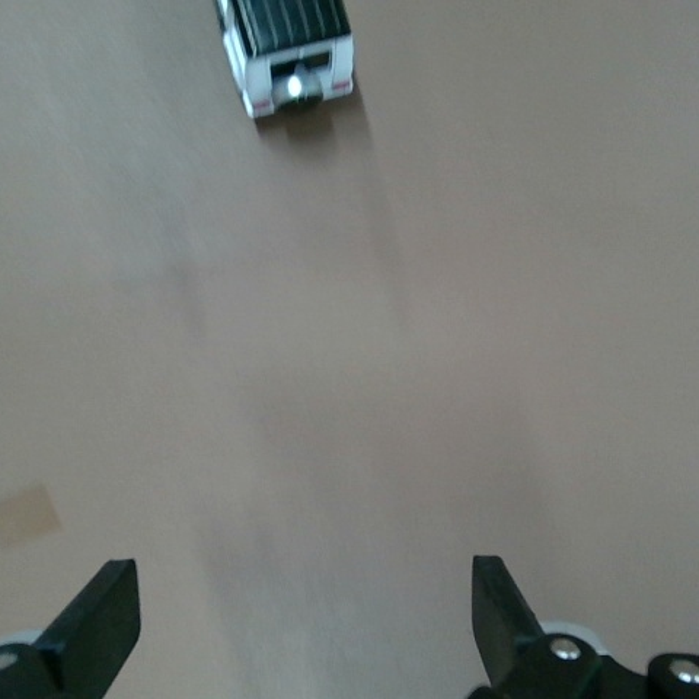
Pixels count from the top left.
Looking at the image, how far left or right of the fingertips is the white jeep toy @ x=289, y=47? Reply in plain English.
Relative to the jaws, the side-to-side position of the white jeep toy @ x=289, y=47 is 1.1 centimetres left.
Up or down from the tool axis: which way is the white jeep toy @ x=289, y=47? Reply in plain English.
In the gripper frame, the vertical direction toward the white jeep toy @ x=289, y=47 is up.
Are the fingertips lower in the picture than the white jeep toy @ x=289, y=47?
Yes.
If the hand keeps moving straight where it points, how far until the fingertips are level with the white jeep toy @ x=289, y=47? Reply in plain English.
Along the gripper's pointing direction, the white jeep toy @ x=289, y=47 lies ahead of the fingertips by 7.3 centimetres.
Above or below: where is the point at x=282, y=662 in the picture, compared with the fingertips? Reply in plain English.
The point at x=282, y=662 appears below the fingertips in the picture.
